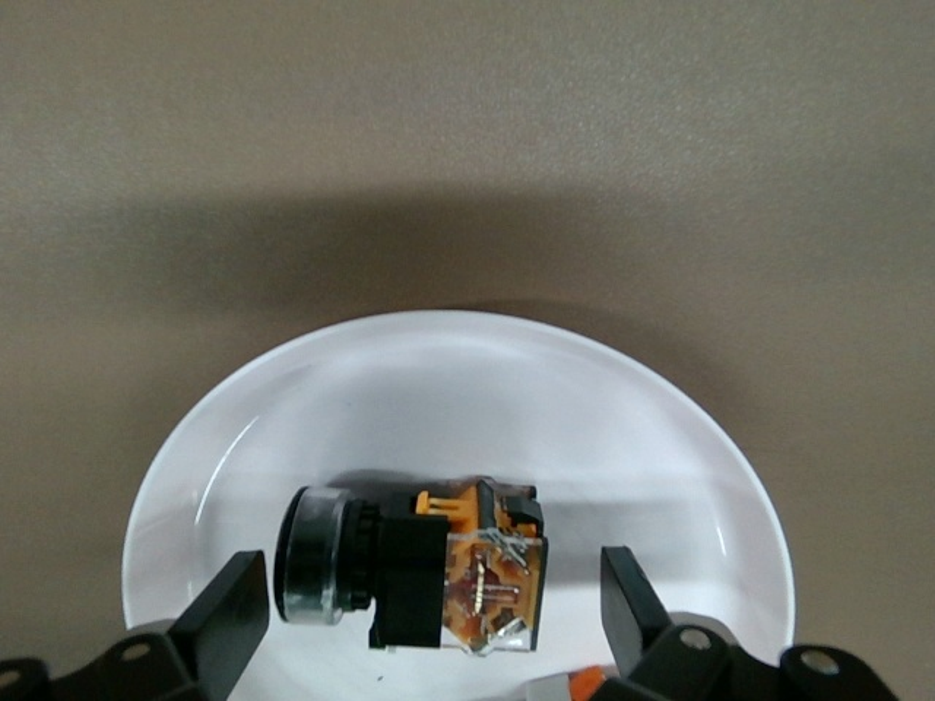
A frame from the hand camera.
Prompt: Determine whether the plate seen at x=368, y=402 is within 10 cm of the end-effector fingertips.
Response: yes

